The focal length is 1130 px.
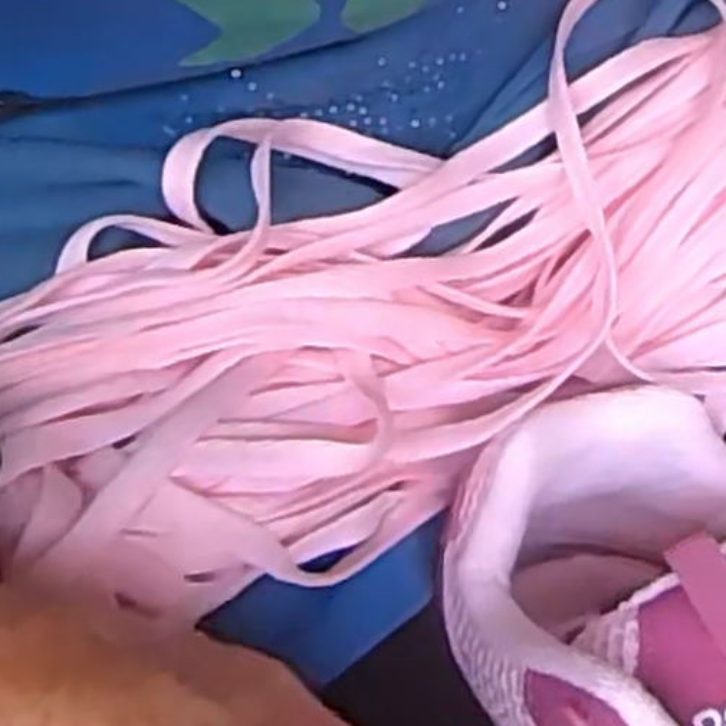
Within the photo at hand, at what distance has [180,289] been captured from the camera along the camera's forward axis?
263 mm

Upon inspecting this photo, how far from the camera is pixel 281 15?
0.229m

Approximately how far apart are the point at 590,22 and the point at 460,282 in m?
0.081

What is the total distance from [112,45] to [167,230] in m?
0.055

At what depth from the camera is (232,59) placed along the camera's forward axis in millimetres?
243

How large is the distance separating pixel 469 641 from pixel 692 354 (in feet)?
0.323

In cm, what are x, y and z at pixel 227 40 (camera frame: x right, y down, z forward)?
(-2.8, -6.8, 23.5)

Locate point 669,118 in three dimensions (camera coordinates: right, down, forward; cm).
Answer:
(8.2, -6.6, 29.5)

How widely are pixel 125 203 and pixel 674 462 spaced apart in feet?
0.496

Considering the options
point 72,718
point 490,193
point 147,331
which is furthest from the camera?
point 490,193

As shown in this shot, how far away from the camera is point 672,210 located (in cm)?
29.1

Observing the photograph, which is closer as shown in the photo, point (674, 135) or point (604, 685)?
point (604, 685)

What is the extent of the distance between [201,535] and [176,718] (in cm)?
6.6

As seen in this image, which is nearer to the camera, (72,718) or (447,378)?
(72,718)

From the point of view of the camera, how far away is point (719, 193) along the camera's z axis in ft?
0.954

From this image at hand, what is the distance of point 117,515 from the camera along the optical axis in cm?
23.1

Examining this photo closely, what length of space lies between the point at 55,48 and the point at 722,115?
17.1 centimetres

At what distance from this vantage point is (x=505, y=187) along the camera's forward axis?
286mm

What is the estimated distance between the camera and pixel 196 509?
236mm

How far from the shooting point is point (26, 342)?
0.844 feet

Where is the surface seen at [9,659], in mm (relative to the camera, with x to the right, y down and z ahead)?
(-51, 43, 174)

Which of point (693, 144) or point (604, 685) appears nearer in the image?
point (604, 685)

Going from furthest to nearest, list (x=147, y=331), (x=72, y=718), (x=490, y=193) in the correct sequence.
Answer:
(x=490, y=193)
(x=147, y=331)
(x=72, y=718)
